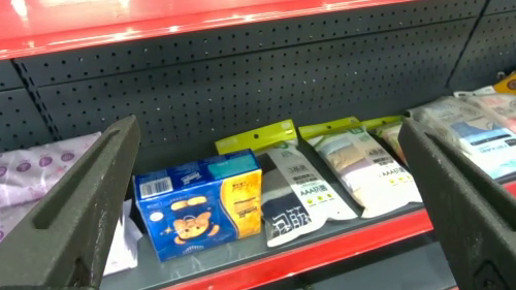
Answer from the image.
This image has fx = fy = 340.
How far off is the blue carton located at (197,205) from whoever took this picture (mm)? approx. 439 mm
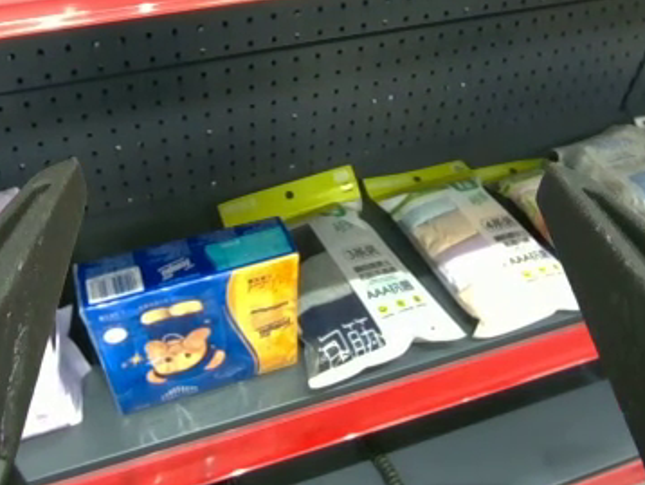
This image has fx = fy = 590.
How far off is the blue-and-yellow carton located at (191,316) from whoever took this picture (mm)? approx. 441 mm
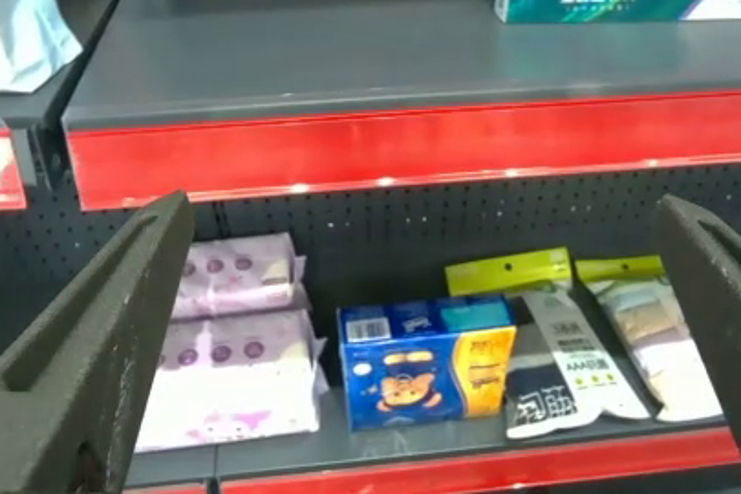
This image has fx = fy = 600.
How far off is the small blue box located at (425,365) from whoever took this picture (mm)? approx. 565 mm
